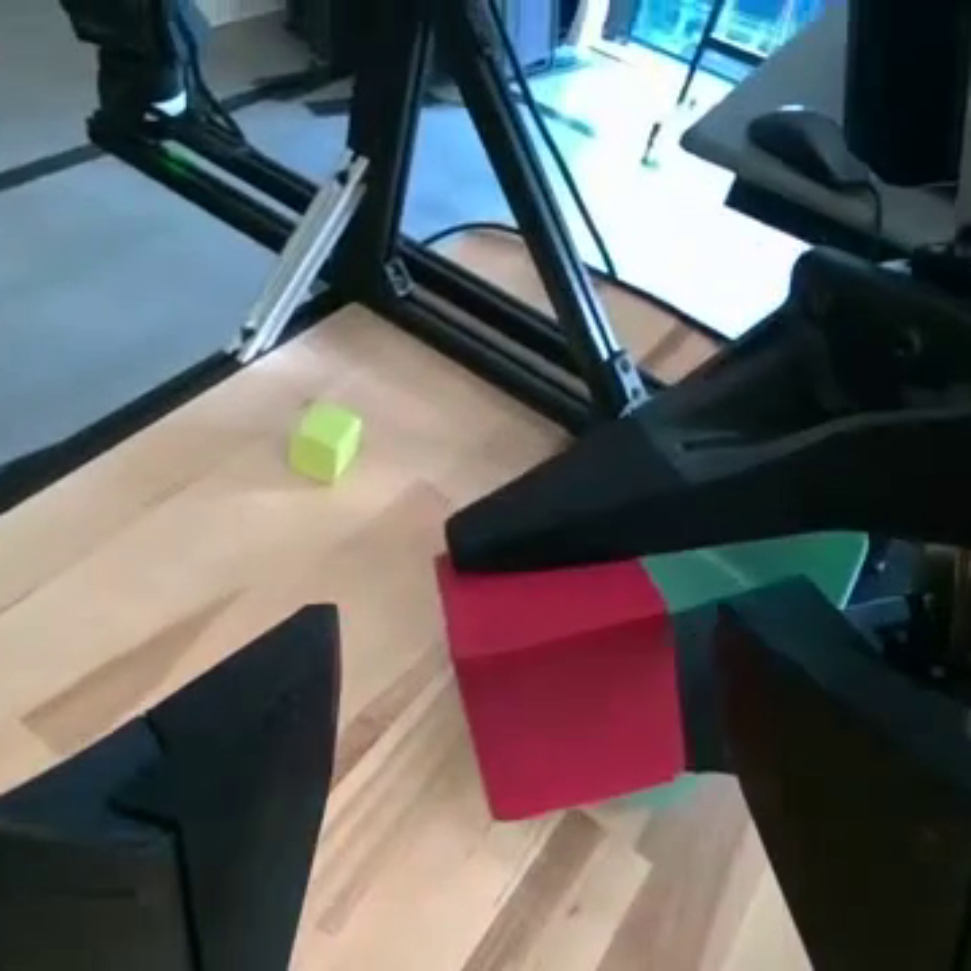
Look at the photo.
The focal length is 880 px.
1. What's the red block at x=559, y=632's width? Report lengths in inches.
1.2 inches
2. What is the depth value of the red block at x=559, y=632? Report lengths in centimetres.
11.9 centimetres
